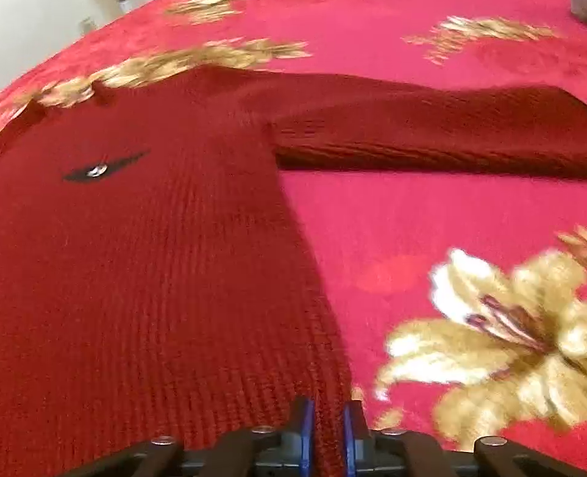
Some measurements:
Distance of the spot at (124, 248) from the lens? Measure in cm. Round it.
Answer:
25 cm
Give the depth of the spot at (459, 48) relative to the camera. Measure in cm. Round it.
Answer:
53 cm
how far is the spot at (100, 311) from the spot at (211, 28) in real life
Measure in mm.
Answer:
661 mm
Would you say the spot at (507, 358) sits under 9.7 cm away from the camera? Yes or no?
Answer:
No
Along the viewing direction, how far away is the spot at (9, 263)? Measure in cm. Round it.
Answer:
28 cm
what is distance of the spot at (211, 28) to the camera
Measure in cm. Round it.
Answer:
73 cm
